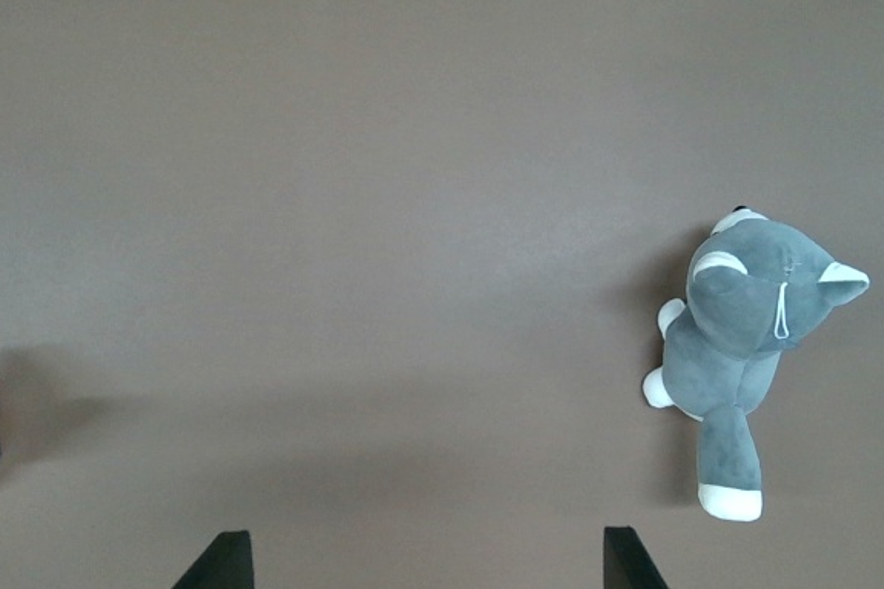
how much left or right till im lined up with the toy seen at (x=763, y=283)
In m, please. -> right: 0.245
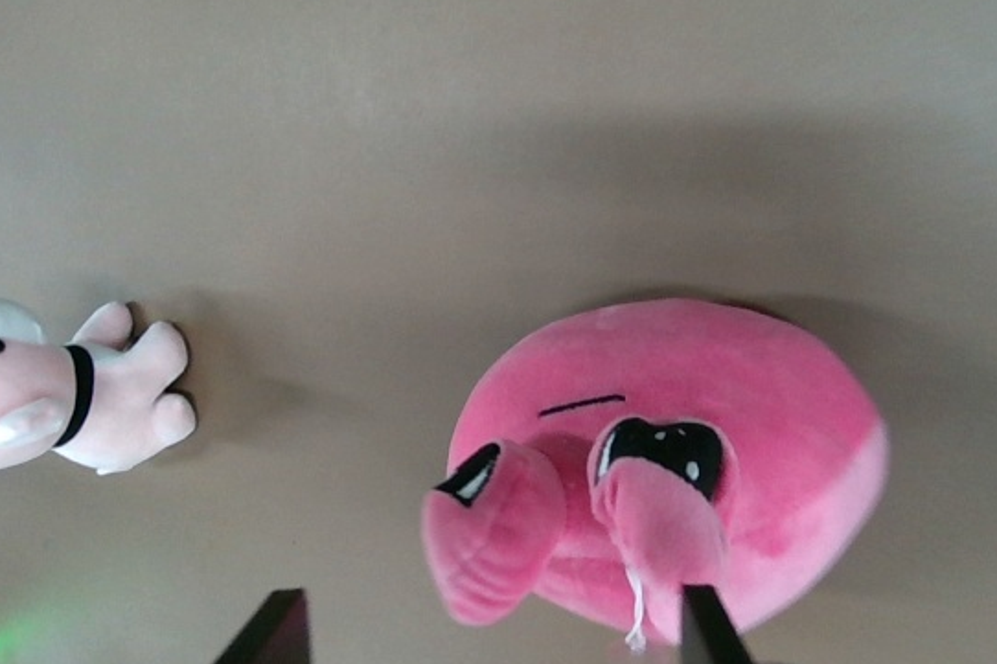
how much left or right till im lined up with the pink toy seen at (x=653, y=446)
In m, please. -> right: 0.046
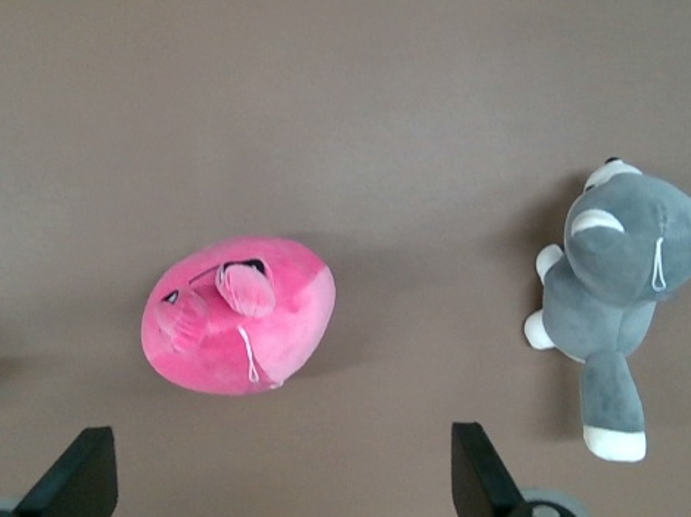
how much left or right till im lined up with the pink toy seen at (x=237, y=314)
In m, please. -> left: 0.056
